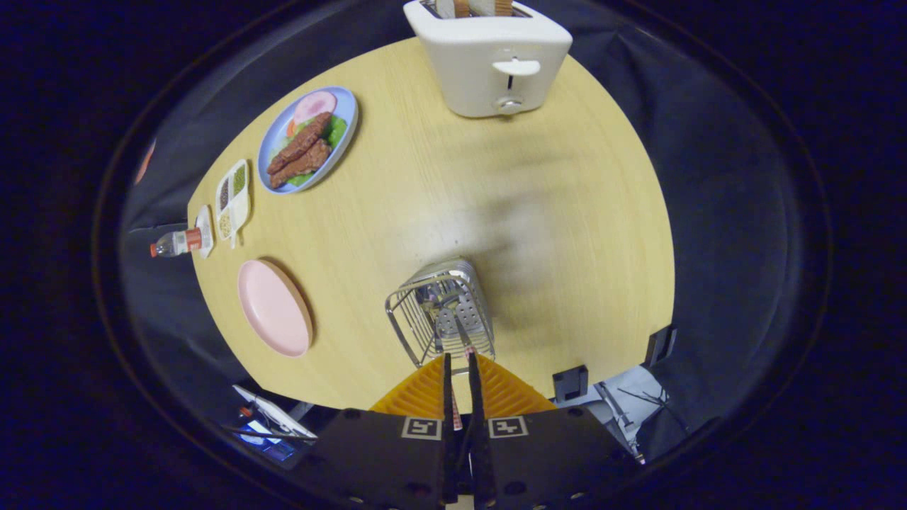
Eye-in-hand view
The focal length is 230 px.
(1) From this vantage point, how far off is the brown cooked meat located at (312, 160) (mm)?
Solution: 221
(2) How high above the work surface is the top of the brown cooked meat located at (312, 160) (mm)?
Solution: 37
